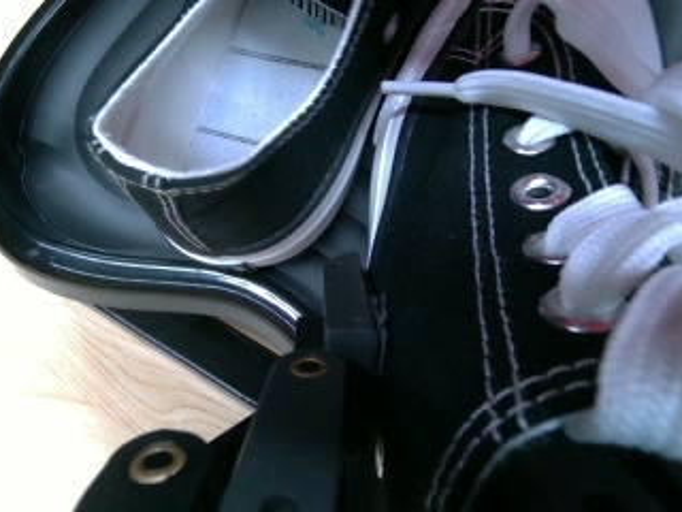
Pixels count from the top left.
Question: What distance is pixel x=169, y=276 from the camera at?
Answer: 16.5cm

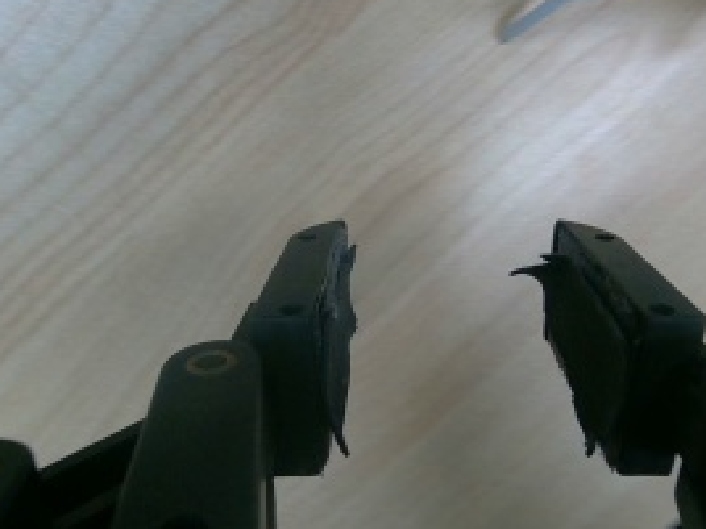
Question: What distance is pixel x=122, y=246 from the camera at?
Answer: 14.5cm

